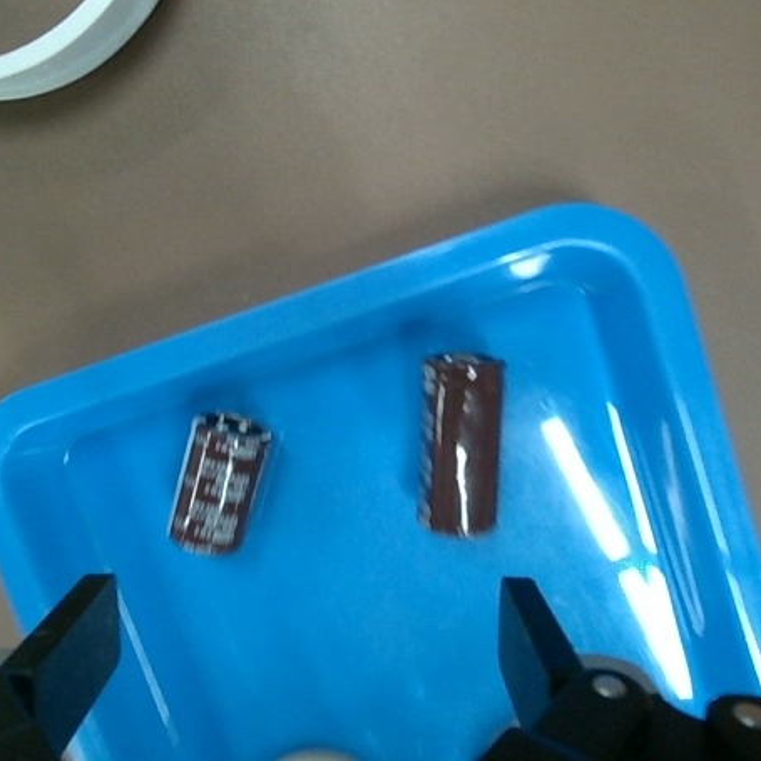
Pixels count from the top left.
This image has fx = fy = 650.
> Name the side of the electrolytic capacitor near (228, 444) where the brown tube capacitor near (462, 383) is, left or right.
right
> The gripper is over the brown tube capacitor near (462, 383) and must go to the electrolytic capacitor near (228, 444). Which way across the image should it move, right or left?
left
